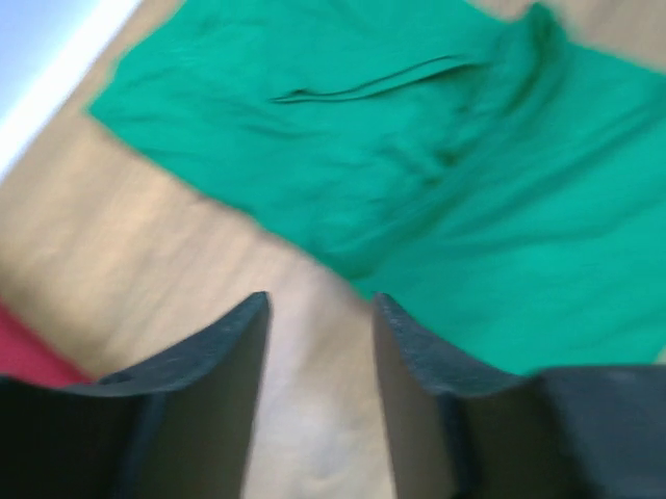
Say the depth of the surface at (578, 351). Approximately 23 cm.
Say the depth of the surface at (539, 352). Approximately 23 cm.
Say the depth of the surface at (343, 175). Approximately 27 cm.
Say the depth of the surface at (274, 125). Approximately 28 cm.
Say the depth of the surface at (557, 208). Approximately 25 cm.
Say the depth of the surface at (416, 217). Approximately 26 cm.
